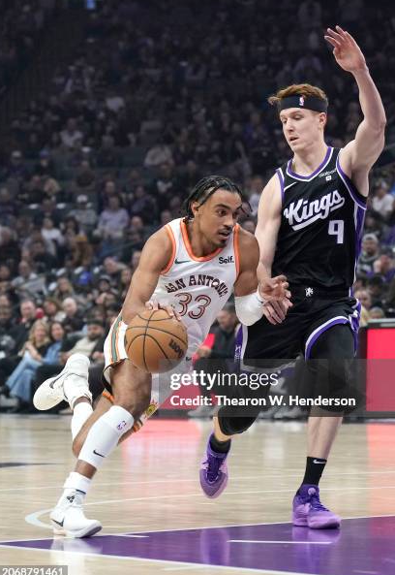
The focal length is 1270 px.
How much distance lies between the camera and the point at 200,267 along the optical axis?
6598mm

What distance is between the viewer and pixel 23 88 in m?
29.5

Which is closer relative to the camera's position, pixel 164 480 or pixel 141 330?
pixel 141 330

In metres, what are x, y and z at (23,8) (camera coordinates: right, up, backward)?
(-4.19, 6.72, -30.71)

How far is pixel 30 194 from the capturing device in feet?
84.5

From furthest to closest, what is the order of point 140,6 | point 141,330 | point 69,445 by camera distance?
point 140,6
point 69,445
point 141,330

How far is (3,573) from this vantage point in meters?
4.78

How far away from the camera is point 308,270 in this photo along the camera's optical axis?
695 cm

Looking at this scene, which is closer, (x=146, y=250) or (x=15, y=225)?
(x=146, y=250)

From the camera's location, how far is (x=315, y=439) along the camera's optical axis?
6.77 meters

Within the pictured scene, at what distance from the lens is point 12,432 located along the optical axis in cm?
1426

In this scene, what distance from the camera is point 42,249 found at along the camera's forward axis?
2305cm

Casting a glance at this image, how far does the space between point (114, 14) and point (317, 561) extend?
2616 cm

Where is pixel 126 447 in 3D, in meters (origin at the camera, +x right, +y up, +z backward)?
(-0.68, -1.53, -12.18)

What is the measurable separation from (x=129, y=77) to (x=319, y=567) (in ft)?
78.5

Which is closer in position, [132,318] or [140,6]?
[132,318]

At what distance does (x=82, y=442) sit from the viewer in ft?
21.0

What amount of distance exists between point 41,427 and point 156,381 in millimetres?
9338

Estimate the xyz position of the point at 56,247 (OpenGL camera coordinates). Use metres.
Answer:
(-2.57, 0.72, -23.22)

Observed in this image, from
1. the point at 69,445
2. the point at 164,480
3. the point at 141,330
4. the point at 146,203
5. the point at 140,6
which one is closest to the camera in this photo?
the point at 141,330

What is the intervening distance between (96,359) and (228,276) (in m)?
10.9

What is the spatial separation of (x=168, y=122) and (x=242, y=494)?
61.5 ft

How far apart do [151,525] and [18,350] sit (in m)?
13.2
